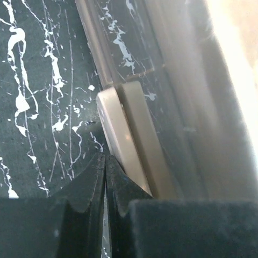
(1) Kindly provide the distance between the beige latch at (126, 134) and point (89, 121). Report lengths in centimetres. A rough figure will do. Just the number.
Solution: 13
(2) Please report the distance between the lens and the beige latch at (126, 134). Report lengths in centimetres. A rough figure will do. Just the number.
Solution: 14
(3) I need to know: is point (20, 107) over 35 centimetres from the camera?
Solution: nope
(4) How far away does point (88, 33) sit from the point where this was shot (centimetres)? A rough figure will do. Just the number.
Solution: 25
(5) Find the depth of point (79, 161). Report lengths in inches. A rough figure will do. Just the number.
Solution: 10
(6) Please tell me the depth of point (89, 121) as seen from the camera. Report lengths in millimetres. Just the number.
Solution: 258
